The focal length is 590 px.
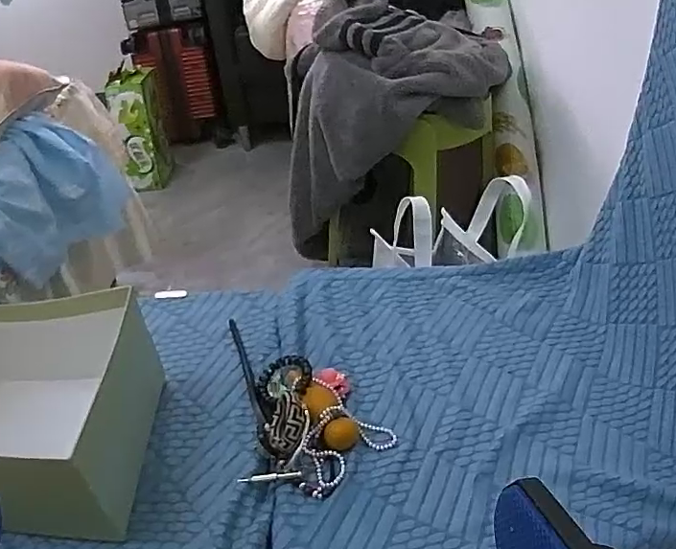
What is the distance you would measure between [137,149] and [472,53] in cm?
109.9

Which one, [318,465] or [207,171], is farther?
[207,171]

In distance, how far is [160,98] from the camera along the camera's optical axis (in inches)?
68.01

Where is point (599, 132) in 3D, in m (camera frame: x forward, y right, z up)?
(0.799, 0.394, 0.211)

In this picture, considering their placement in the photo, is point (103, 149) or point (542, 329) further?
point (103, 149)

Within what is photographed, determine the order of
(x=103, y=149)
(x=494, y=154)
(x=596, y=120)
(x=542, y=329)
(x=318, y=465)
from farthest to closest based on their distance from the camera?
(x=494, y=154), (x=103, y=149), (x=596, y=120), (x=542, y=329), (x=318, y=465)

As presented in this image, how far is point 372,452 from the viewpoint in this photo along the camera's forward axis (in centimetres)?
45.6

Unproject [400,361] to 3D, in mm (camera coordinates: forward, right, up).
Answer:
(536, 58, -79)

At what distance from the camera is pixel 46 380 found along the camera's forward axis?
1.725ft

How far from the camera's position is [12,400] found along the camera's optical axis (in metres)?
0.507

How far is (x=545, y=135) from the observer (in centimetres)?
103.1

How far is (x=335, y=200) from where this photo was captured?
110.6 centimetres

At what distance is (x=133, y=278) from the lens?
4.519ft

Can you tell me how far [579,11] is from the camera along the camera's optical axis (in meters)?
0.791

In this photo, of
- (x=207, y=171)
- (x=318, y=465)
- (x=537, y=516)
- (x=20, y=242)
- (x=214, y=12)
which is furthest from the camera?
(x=207, y=171)

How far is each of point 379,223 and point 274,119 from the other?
782mm

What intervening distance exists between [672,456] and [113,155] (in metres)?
0.986

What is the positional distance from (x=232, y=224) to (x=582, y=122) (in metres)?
0.963

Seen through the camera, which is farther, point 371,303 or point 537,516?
point 371,303

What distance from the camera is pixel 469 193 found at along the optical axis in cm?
108.5

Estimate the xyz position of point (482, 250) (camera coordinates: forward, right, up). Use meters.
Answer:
(0.883, 0.222, 0.038)

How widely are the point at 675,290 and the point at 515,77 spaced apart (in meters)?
0.700

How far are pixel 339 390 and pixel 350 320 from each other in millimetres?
105
